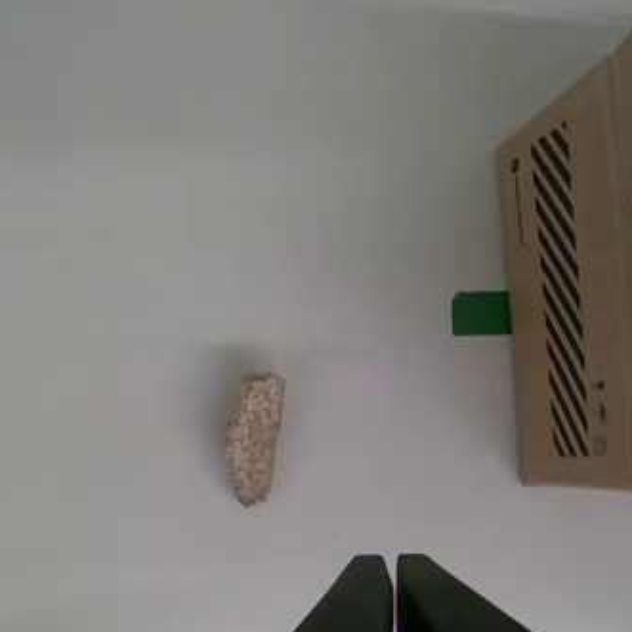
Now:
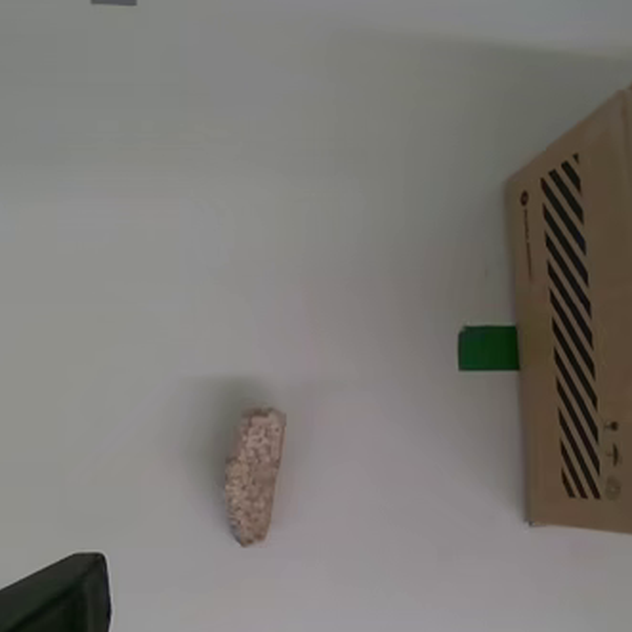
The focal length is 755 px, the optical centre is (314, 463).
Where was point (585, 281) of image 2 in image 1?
[572, 245]
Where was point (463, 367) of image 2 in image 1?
[456, 332]
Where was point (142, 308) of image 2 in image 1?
[144, 277]
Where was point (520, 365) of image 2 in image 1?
[512, 329]
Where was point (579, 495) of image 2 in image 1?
[569, 454]
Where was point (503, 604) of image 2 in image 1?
[497, 561]
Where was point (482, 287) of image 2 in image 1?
[475, 254]
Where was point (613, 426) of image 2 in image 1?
[600, 385]
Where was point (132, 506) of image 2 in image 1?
[138, 469]
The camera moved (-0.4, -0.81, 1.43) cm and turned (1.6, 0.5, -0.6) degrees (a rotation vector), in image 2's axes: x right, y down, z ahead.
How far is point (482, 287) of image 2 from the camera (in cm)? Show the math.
In image 1: (475, 254)
Lens distortion: small
Without the rotation = (475, 254) rotated by (-1.6, -0.5, 0.6) degrees = (469, 279)
Parallax in x = 469 - 482 = -13 px
Pixels from centre = 469 - 314 = 155 px
Depth = (focal length · move right - pixels from centre · move ahead) / parallax = (755 · (-0.4) - 155 · 1.43) / (-13) = (-302 - 221.65) / (-13) = -523.65 / (-13) = 40.3 cm
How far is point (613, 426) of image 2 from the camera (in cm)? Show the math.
In image 1: (600, 385)
Lens distortion: small
Without the rotation = (600, 385) rotated by (-1.6, -0.5, 0.6) degrees = (592, 409)
Parallax in x = 592 - 613 = -21 px
Pixels from centre = 592 - 314 = 278 px
Depth = (focal length · move right - pixels from centre · move ahead) / parallax = (755 · (-0.4) - 278 · 1.43) / (-21) = (-302 - 397.54) / (-21) = -699.54 / (-21) = 33.3 cm
